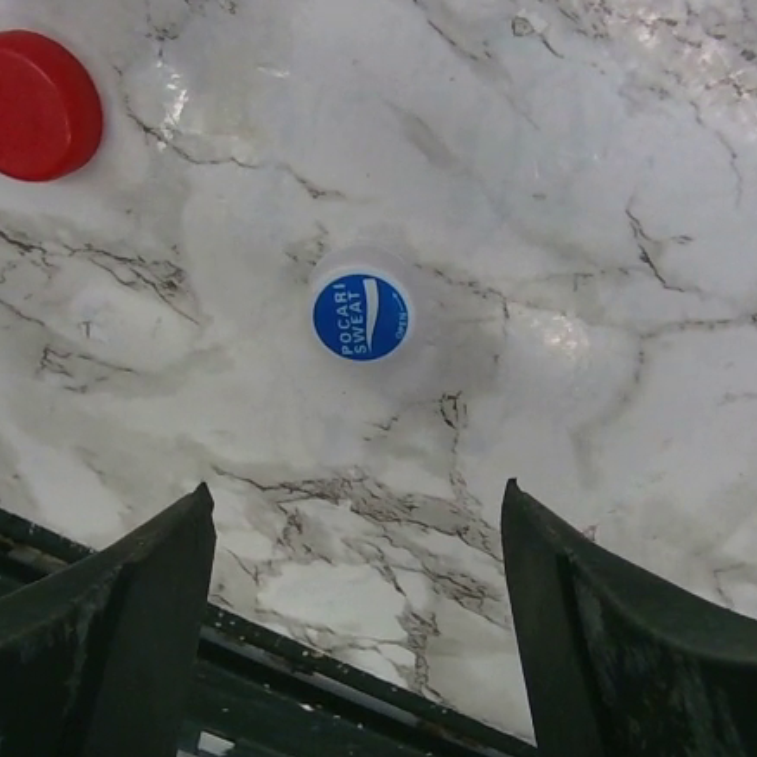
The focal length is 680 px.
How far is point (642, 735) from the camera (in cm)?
6.9
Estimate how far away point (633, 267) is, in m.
0.18
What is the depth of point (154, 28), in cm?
15.4
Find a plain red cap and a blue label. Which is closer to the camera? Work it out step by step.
Plain red cap: at (25, 99), depth ~ 15.2 cm
Blue label: at (363, 315), depth ~ 17.4 cm
Compare the depths: 15.2 < 17.4
Closer: plain red cap
